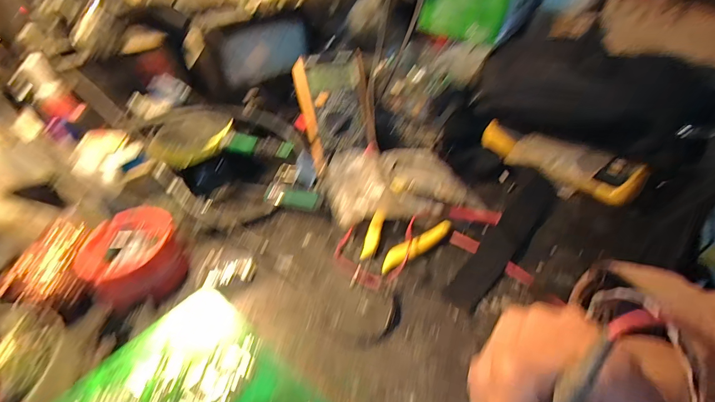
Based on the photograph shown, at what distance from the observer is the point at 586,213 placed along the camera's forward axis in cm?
41.1

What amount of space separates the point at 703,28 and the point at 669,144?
0.167 m

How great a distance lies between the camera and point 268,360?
0.810 feet

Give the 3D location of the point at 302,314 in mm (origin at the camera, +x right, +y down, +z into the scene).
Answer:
(-50, 104, 321)

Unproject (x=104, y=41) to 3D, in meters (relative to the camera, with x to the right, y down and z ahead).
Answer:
(-0.315, -0.199, 0.436)

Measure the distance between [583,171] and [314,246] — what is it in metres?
0.330

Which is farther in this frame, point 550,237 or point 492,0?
point 492,0

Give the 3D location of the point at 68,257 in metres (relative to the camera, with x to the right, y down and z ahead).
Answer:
(-0.267, 0.053, 0.323)

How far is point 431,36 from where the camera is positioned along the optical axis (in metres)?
0.537

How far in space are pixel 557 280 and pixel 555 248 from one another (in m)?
0.044

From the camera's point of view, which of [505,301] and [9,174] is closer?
[505,301]

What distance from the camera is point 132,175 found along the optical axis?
0.429 metres

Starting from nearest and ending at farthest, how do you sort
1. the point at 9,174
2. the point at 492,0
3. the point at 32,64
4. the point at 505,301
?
the point at 505,301 → the point at 9,174 → the point at 32,64 → the point at 492,0

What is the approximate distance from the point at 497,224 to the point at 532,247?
42mm

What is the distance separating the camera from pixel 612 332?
14.0cm

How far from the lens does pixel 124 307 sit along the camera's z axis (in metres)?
0.313

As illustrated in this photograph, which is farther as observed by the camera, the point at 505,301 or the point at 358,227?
the point at 358,227

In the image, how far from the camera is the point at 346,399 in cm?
26.6

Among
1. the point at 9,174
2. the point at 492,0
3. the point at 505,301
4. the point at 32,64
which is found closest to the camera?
the point at 505,301

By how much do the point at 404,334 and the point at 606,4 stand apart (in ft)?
1.642

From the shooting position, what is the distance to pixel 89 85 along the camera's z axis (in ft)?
1.395

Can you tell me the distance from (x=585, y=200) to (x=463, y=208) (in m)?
0.158

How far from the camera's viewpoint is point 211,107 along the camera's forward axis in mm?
480
